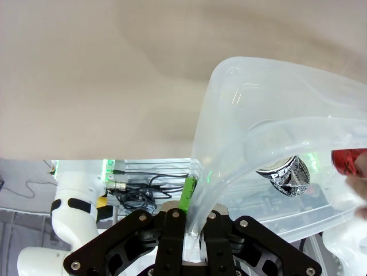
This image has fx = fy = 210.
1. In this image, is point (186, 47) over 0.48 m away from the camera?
No.
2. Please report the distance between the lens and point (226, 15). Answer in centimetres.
Around 21.0 cm.
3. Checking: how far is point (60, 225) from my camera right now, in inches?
Around 14.8 in.
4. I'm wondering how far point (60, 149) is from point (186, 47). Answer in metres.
Around 0.284 m.
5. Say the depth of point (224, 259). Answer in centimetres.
Around 7.9 cm.
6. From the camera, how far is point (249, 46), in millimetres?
Around 243 mm.
